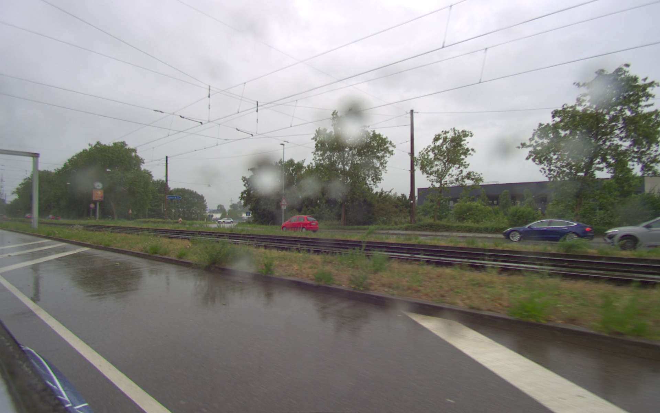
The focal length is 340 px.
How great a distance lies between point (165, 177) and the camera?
201 feet

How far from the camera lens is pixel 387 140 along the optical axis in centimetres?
3972

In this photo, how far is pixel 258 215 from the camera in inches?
2398

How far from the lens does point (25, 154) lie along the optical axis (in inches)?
1069

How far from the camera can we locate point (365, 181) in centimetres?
3910

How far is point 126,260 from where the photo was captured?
11237mm

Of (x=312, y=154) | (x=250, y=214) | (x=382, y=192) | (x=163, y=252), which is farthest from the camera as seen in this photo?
(x=250, y=214)

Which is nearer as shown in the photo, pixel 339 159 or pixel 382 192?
pixel 339 159

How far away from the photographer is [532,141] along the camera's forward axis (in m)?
25.7

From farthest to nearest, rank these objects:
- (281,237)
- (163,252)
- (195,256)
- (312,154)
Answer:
(312,154), (281,237), (163,252), (195,256)

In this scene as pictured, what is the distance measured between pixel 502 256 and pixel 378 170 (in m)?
28.6

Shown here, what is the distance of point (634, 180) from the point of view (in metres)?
30.9

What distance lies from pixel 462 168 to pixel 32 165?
36028mm

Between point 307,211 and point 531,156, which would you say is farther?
point 307,211

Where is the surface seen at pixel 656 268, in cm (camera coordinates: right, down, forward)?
(881, 162, 910)

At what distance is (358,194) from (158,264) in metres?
27.5

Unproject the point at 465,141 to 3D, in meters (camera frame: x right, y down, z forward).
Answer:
(11.60, -5.09, 28.18)

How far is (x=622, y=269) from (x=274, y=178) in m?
50.9

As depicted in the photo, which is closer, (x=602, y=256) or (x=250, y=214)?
(x=602, y=256)

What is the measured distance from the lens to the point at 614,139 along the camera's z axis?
23.9 m

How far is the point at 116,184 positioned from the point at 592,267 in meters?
87.4

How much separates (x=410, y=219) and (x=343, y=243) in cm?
2162

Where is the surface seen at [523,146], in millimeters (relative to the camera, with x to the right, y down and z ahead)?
(14925, -4310, 25788)
